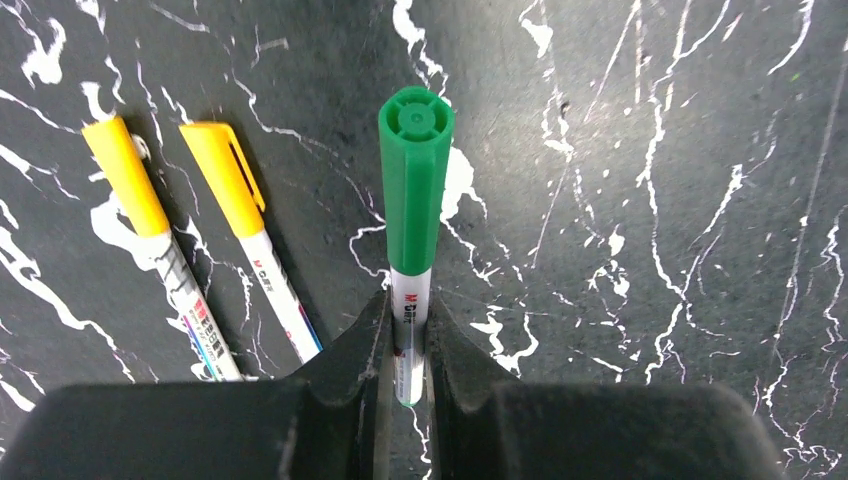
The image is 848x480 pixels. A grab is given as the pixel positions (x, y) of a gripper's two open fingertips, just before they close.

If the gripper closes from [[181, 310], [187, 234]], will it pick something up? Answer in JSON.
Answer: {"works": false, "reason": "slips"}

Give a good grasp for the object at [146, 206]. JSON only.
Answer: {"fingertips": [[139, 263], [215, 255]]}

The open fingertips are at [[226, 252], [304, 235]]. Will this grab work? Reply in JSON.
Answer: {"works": true}

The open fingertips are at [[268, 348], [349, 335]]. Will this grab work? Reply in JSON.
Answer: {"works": false, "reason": "slips"}

